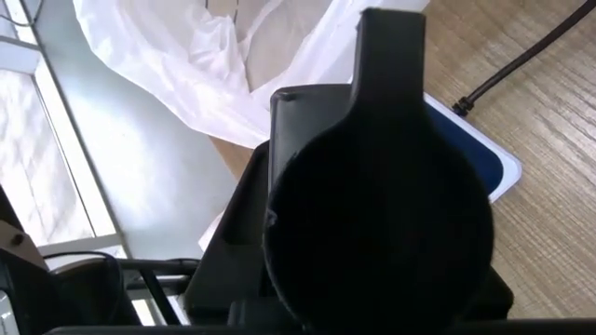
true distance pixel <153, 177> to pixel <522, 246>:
60.9 in
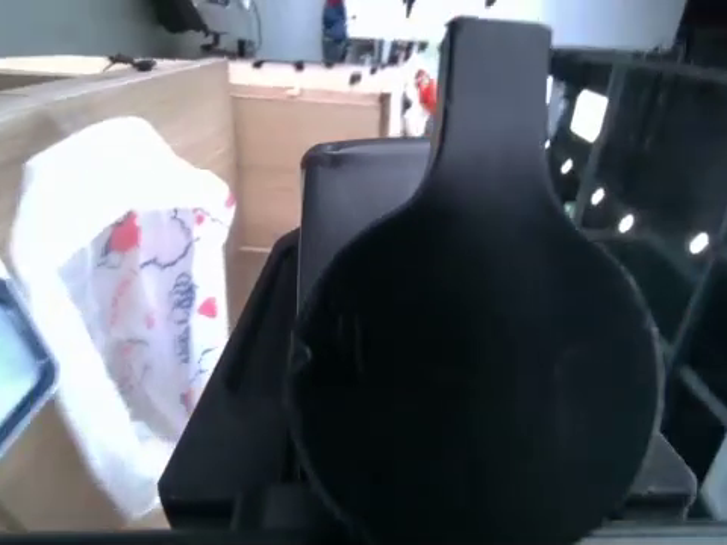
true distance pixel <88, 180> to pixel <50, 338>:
4.8 in
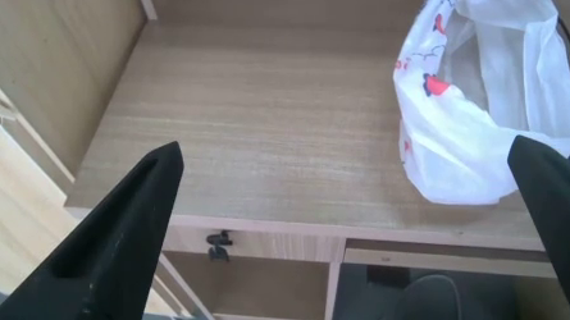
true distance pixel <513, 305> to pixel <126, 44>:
39.9 in
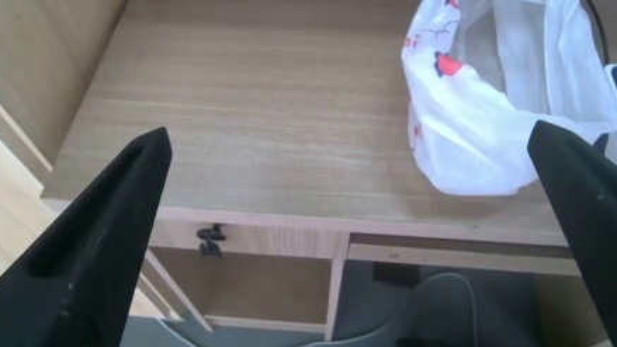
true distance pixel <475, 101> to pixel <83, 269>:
13.3 in
